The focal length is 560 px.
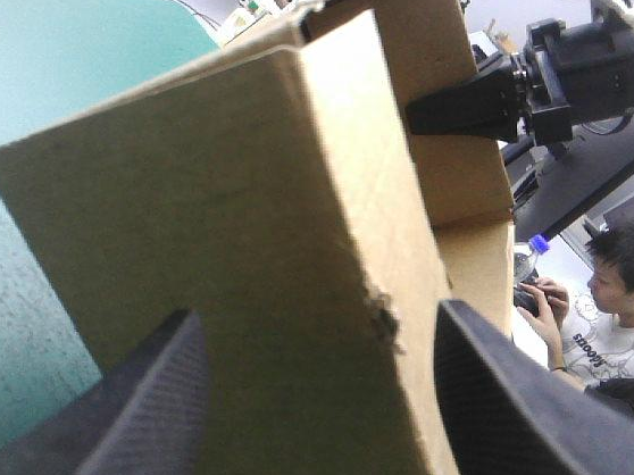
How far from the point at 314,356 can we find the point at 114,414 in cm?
5.3

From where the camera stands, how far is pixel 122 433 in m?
0.076

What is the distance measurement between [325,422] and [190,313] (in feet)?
0.141

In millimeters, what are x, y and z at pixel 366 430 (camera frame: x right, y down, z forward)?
(11, 43, 131)

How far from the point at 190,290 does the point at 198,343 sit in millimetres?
16

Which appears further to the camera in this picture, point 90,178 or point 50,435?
point 90,178

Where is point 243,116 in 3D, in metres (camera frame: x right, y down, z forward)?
(-0.014, -0.023, 0.104)

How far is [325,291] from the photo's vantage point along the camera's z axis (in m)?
0.117

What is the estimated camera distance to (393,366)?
0.122 metres

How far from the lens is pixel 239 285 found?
12.1 centimetres

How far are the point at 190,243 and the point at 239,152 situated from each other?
2.5 centimetres

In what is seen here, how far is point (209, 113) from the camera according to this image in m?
0.105

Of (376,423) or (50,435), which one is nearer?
(50,435)

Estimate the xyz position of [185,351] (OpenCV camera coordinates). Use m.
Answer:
(-0.024, 0.021, 0.105)

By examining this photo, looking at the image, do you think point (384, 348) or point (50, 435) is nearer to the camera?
point (50, 435)

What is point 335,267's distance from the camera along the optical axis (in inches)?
4.51

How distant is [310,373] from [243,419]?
24 millimetres

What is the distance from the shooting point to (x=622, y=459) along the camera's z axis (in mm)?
66

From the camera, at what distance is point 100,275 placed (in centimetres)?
13.0

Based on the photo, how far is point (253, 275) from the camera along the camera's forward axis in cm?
11.9

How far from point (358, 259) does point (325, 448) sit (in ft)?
0.168
